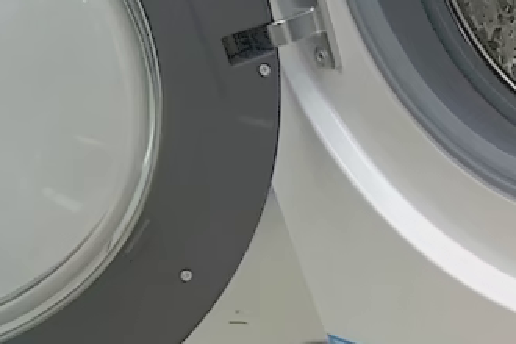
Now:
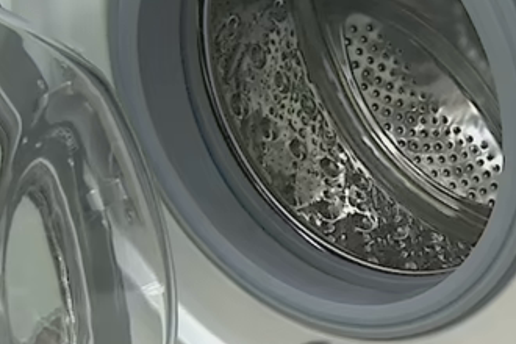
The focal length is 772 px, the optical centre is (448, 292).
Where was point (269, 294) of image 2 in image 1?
[470, 154]
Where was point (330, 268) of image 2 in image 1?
out of view
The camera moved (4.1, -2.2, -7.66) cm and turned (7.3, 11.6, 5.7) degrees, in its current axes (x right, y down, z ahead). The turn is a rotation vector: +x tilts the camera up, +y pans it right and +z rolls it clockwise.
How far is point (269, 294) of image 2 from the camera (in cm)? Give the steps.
In image 1: (470, 154)
Lens distortion: small
Corrected for the turn = (470, 154) rotated by (-7.3, -11.6, -5.7) degrees = (304, 259)
Shift in x = 304 - 269 = 35 px
Pixels from centre = 304 - 448 = -144 px
Depth = (focal length * move right - pixels from centre * move ahead) / shift = (772 * 4.1 - (-144) * (-7.66)) / 35 = (3165.2 - 1103.04) / 35 = 2062.16 / 35 = 58.9 cm
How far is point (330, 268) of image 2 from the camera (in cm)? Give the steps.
In image 1: out of view, so can't triangulate
Depth ≈ 58.1 cm
